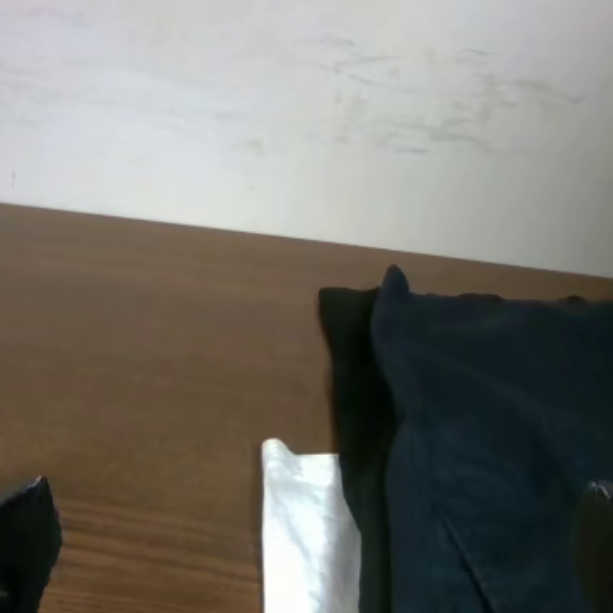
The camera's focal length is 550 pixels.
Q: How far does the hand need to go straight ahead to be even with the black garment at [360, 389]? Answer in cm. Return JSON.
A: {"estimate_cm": 25.3}
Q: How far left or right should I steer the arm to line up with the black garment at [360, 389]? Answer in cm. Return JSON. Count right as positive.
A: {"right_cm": 2.9}
